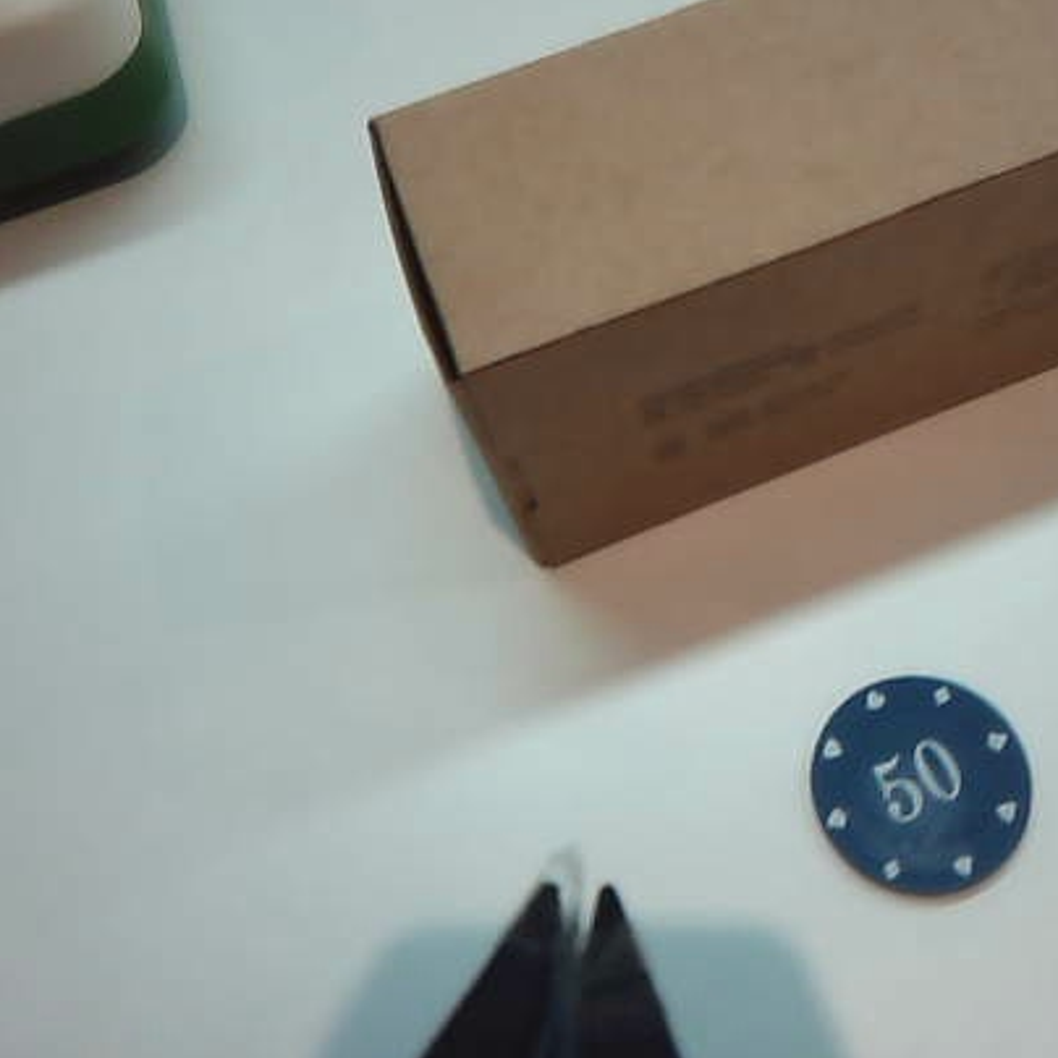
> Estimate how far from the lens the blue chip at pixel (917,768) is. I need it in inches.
Around 8.4 in
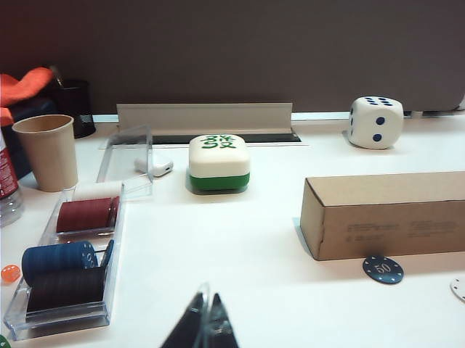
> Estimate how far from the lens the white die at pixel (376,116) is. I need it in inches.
Around 23.3 in
